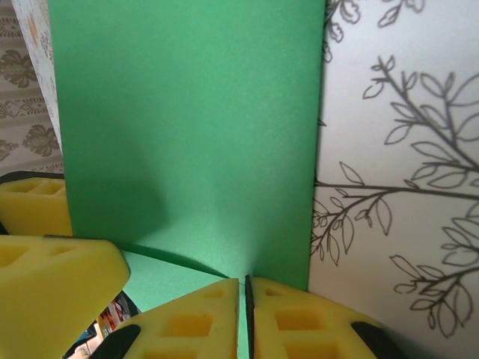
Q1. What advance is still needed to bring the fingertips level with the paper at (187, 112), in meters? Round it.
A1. 0.01 m

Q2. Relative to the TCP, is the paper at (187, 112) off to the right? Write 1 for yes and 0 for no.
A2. 0

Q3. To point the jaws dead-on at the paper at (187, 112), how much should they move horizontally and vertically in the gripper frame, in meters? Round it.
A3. 0.02 m to the left and 0.05 m up

